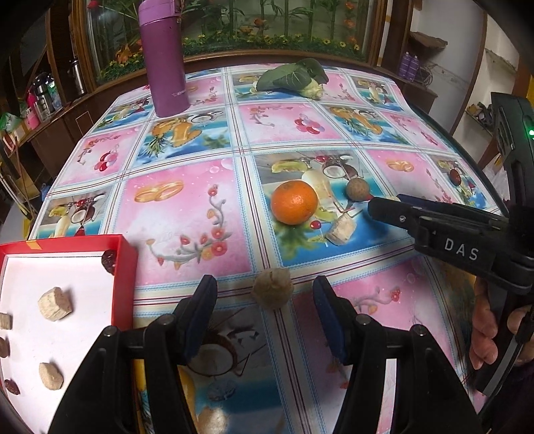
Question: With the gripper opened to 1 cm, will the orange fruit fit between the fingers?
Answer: No.

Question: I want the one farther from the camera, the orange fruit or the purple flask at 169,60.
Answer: The purple flask.

